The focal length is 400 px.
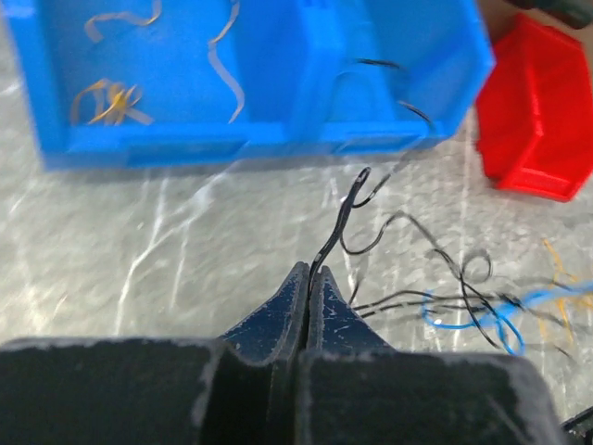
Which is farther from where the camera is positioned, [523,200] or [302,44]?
[523,200]

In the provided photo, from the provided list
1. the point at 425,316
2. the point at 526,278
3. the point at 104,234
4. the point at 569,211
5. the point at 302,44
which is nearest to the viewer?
the point at 302,44

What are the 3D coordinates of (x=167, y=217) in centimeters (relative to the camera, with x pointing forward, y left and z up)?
(28.6, 8.9, 0.3)

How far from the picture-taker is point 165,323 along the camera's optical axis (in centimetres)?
27.0

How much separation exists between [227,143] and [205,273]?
93 mm

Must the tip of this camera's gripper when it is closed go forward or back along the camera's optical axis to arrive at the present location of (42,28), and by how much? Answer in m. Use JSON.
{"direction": "forward", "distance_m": 0.030}

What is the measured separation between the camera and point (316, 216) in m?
0.334

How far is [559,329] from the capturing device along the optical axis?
426mm

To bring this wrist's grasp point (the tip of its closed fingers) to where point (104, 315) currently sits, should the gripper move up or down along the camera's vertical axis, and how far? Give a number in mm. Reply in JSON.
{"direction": "down", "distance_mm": 39}

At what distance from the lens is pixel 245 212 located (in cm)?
31.0

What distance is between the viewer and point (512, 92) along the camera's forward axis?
39.7 cm

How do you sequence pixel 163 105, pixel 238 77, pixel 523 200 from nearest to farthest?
pixel 163 105
pixel 238 77
pixel 523 200

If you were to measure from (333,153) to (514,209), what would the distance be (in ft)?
0.842

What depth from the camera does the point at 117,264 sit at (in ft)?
0.875

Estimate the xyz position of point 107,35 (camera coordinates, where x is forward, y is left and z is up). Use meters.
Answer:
(0.293, 0.132, 0.132)

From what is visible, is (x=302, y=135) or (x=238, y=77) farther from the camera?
(x=238, y=77)

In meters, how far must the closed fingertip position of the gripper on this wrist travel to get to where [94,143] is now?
0.151

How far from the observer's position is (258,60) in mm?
295

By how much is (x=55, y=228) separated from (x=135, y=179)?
5.7cm

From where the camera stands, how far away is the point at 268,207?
12.53 inches

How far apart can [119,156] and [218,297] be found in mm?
113

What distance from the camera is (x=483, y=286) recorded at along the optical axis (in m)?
0.393

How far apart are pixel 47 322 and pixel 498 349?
1.247 ft

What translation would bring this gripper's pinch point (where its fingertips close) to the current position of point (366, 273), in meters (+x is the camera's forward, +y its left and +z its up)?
(0.191, -0.053, -0.025)

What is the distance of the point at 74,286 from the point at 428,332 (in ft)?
0.916

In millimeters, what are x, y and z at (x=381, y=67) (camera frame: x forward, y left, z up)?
(398, -86, 157)

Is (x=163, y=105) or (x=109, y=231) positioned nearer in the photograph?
(x=109, y=231)
